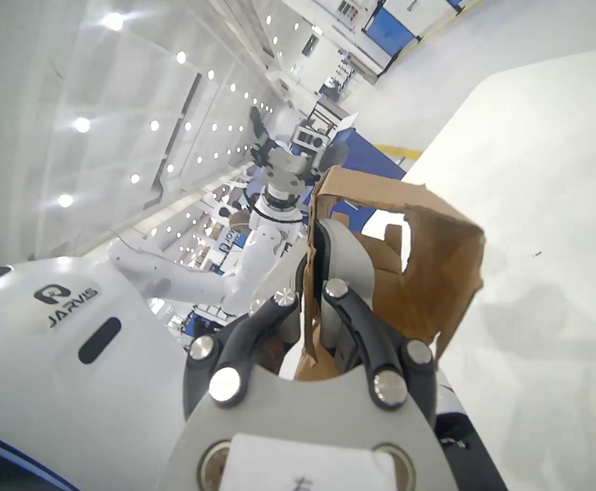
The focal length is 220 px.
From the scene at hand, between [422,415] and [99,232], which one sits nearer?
[422,415]

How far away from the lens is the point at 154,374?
0.978 feet

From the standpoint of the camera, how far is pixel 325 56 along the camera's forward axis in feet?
17.133

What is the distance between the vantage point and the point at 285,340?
0.086 metres

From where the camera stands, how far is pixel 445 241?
0.136 m

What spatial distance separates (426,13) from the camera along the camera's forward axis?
3.378 metres

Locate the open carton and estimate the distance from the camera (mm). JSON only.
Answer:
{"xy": [433, 261], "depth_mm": 148}

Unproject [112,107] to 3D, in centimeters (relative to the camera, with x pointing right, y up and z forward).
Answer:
(-330.0, 208.3, 340.4)

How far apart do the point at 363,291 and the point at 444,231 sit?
7.5 cm

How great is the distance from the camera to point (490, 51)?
1939 millimetres

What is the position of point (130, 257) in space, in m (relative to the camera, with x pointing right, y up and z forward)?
(-0.373, -0.054, 0.439)

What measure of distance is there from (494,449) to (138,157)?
5863 millimetres

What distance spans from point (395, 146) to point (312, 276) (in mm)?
2860

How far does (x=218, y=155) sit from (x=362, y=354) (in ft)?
22.542

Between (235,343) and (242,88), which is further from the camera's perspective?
(242,88)

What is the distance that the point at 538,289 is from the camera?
0.274 metres

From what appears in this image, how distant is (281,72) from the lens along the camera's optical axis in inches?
220.75

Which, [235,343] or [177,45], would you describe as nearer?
[235,343]
